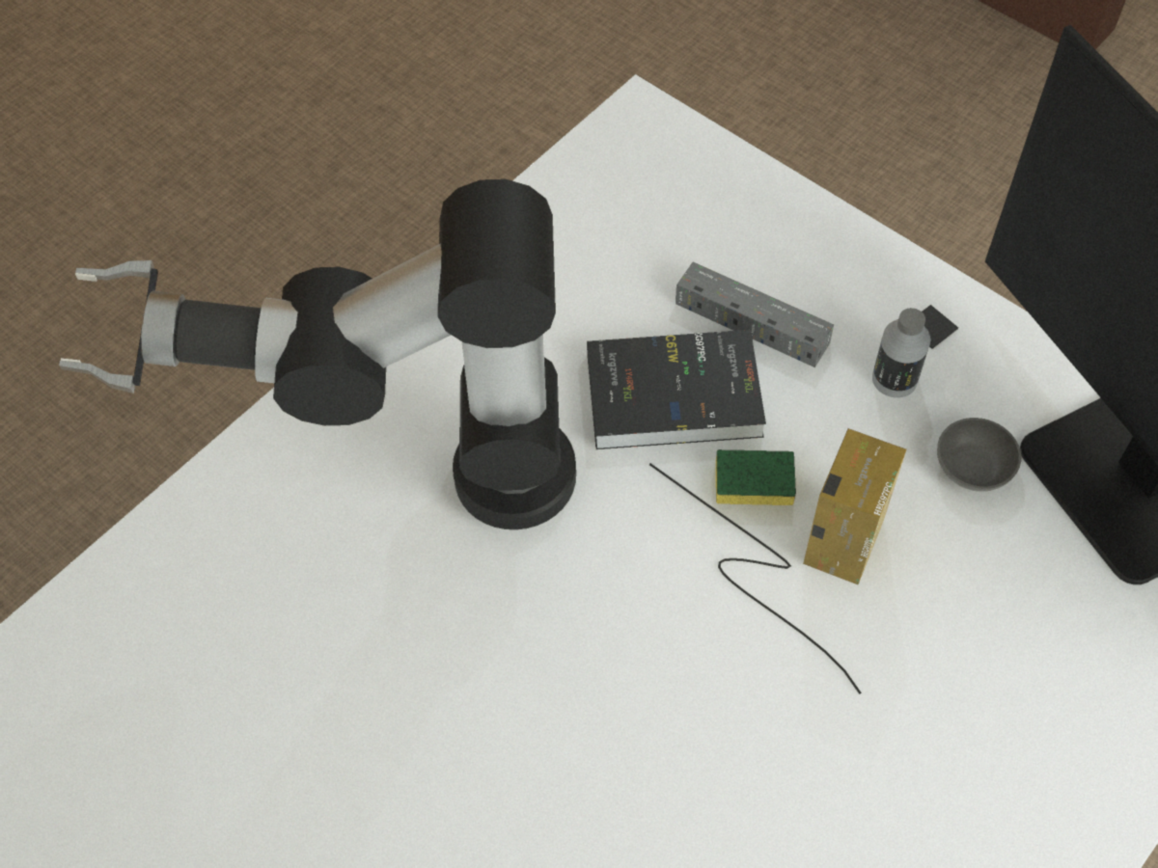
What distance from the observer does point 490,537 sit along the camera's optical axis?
1726 millimetres

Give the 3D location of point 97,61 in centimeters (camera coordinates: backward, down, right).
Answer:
(-310.9, -77.3, -99.7)

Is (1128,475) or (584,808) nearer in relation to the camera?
(584,808)

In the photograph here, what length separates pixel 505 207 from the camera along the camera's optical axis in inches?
54.77

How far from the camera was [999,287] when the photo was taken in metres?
2.759

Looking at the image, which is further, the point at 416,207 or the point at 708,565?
the point at 416,207

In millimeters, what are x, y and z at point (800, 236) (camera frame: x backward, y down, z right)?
(-1950, -256, 288)

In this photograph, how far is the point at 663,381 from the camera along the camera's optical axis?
1798 millimetres

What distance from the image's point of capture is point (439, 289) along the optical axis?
1396mm

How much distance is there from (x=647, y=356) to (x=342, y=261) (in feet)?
3.789

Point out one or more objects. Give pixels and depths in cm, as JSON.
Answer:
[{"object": "box", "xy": [853, 505], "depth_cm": 155.7}]

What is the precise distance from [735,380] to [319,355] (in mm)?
569

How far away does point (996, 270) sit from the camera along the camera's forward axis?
1803 mm

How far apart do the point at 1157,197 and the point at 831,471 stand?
420 mm

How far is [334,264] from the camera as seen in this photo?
2816mm

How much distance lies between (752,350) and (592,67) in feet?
4.677

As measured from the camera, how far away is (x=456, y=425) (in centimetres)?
180.7
